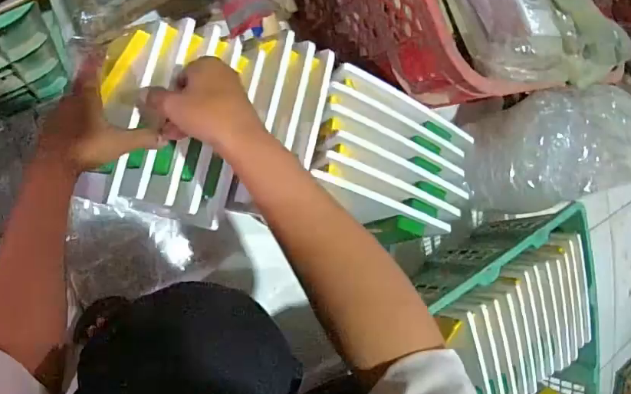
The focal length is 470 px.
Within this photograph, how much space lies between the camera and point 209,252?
655 millimetres

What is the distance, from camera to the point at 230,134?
1.131 ft

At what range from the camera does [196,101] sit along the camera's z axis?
1.159 ft

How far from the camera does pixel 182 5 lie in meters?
0.65

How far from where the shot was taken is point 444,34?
0.45 metres

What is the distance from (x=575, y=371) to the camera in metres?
0.72

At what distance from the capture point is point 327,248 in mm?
310

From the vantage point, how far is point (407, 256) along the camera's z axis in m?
0.79

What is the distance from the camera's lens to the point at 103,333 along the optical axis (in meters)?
0.30
